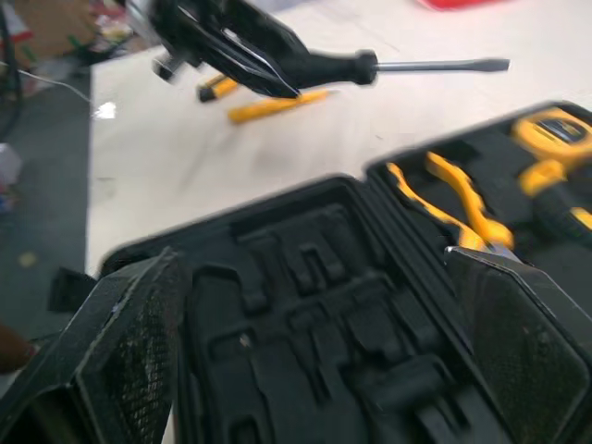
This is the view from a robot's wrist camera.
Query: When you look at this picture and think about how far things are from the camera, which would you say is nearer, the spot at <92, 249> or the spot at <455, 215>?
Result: The spot at <455, 215>.
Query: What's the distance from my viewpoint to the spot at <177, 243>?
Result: About 255 millimetres.
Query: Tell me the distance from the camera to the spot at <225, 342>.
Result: About 209 millimetres.
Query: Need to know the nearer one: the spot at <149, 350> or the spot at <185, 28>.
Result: The spot at <149, 350>.
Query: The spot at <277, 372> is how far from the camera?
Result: About 192 millimetres.
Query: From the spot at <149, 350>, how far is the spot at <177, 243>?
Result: About 194 millimetres.
